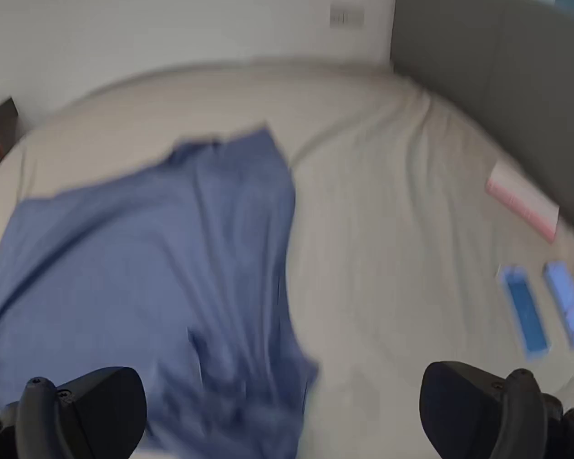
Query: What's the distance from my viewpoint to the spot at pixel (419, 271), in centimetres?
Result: 32.9
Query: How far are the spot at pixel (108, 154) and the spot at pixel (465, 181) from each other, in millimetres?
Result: 857
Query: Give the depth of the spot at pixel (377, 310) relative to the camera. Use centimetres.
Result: 29.2
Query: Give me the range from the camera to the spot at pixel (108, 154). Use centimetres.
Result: 54.9
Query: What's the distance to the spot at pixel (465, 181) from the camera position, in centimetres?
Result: 48.1
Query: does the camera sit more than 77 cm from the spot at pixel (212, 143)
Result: Nope.
